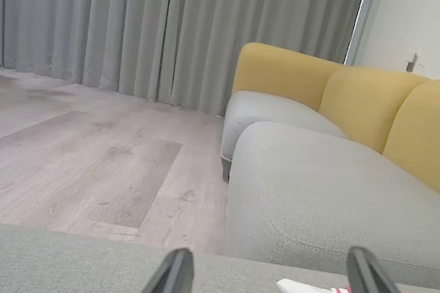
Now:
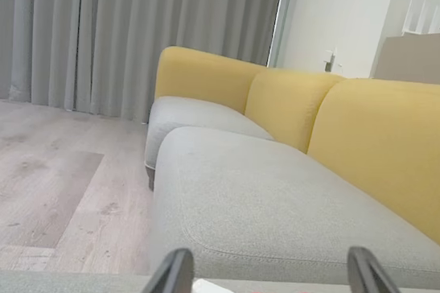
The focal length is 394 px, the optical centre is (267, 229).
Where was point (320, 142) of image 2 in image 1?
[397, 144]
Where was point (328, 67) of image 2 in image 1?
[410, 67]
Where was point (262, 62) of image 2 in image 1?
[340, 60]
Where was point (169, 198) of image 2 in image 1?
[252, 189]
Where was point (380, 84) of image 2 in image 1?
out of view
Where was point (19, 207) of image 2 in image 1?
[108, 188]
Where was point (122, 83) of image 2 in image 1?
[202, 76]
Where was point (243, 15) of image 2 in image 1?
[324, 12]
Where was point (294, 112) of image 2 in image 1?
[372, 112]
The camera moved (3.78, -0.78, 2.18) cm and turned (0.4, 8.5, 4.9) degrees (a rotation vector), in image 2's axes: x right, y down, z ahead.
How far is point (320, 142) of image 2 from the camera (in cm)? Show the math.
Match in image 1: (397, 144)
Lens distortion: small
Without the rotation = (397, 144) rotated by (-0.4, -8.5, -4.9) degrees = (327, 142)
Disparity in x = 327 - 320 = 7 px, too small to triangulate
Depth ≈ 156.7 cm
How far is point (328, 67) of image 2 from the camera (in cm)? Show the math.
Match in image 1: (410, 67)
Lens distortion: small
Without the rotation = (410, 67) rotated by (-0.4, -8.5, -4.9) degrees = (333, 68)
Disparity in x = 333 - 328 = 5 px, too small to triangulate
Depth ≈ 226.3 cm
